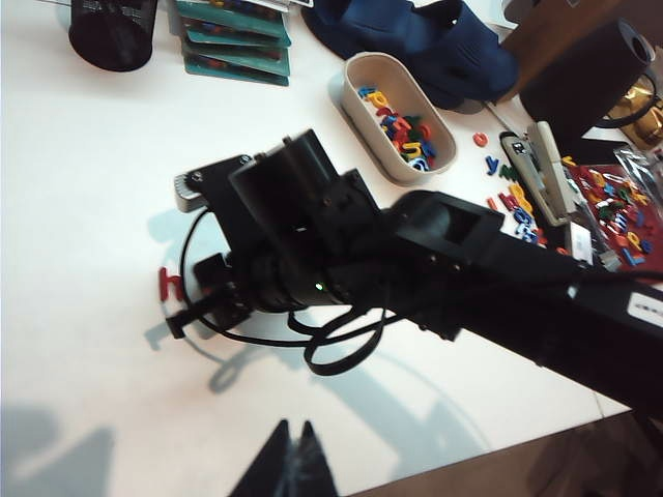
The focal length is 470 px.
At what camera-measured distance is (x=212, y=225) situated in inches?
19.28

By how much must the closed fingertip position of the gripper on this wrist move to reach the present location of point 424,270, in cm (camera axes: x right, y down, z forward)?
(5.2, -2.7, 14.3)

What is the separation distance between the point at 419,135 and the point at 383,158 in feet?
0.251

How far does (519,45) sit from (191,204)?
597 mm

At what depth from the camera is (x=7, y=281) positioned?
391mm

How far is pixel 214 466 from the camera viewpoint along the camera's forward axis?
39.9cm

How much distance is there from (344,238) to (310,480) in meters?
0.199

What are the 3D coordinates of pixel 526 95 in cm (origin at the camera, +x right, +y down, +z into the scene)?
(33.1, -27.4, 84.0)

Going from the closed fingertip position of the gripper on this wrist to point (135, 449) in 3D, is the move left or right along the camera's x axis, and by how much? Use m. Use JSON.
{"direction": "left", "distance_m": 0.156}

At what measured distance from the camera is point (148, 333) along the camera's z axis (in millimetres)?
420

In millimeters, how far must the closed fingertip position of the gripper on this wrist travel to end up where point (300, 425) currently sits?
372

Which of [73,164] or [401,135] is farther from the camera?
[401,135]

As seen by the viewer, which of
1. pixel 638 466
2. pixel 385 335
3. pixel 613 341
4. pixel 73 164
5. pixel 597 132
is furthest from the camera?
pixel 638 466

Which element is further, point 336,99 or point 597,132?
point 597,132

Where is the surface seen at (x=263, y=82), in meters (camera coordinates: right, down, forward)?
(-0.098, -0.214, 0.602)

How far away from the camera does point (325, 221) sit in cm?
27.0

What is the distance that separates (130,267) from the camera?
437 millimetres

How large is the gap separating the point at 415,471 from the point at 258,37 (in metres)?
0.529

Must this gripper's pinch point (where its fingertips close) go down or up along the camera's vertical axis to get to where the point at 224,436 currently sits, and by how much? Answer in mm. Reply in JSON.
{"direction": "down", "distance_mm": 125}

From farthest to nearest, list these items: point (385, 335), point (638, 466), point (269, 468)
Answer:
1. point (638, 466)
2. point (385, 335)
3. point (269, 468)

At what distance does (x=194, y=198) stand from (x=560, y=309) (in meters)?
0.272

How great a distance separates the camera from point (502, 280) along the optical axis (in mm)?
224

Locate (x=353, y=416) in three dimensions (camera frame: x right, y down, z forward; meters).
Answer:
(0.013, 0.166, 0.469)

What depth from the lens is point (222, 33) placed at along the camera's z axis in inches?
22.22

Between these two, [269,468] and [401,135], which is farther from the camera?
[401,135]

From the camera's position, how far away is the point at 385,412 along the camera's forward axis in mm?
485
